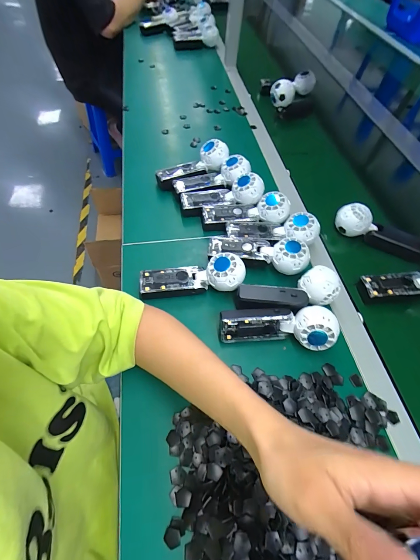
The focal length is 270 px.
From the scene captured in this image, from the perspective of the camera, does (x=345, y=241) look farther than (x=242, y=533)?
Yes

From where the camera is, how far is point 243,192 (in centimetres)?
52.8

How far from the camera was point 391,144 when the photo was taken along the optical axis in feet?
4.113

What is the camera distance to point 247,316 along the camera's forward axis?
0.396 m

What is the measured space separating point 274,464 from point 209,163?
55.7cm

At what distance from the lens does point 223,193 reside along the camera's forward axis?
55.8 centimetres

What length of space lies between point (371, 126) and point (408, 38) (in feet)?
1.182

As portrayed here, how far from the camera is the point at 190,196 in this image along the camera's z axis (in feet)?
1.805

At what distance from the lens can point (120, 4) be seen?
0.984 metres

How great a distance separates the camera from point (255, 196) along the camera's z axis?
534mm

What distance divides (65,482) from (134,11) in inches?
60.41

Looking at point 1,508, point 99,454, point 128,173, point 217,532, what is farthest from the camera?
point 128,173

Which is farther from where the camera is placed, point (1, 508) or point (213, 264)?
point (213, 264)

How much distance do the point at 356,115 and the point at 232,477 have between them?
6.066 ft

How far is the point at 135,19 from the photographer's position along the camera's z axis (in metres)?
1.084

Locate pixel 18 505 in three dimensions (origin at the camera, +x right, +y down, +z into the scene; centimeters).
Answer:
(-15.7, 18.5, 22.2)

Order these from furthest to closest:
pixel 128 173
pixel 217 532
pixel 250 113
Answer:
1. pixel 128 173
2. pixel 250 113
3. pixel 217 532

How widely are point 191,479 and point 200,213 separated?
0.428 metres

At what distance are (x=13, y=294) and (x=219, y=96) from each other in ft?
2.850

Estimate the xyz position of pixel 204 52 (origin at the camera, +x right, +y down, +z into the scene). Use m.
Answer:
(-0.019, -0.845, 1.007)

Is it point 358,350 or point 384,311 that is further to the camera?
point 384,311

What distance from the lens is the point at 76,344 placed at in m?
0.281

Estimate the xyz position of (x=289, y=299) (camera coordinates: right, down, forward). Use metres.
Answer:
(0.122, 0.030, 0.416)
